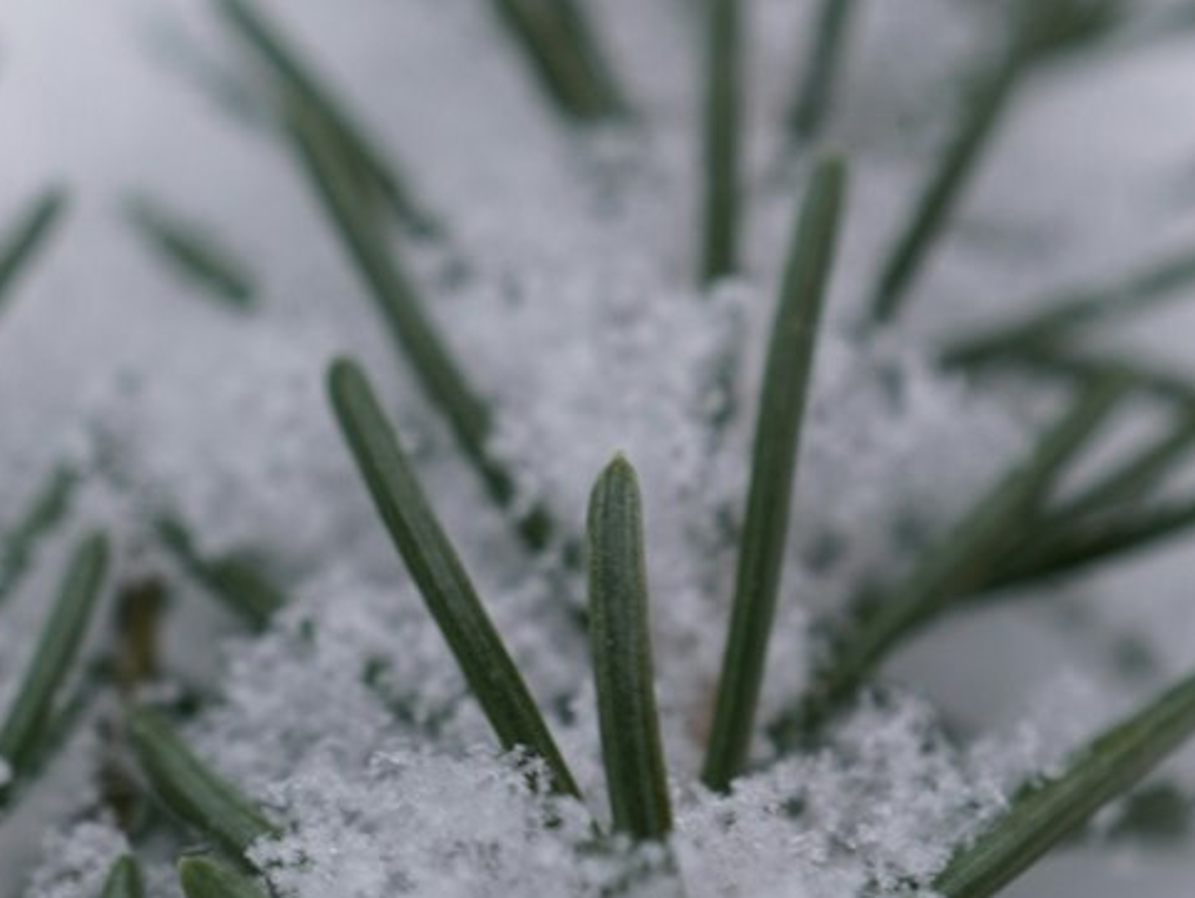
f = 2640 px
Q: Find the distance between the green pine needle located at (x=769, y=470) and the camera. Roughly is fine.
A: 0.07 m
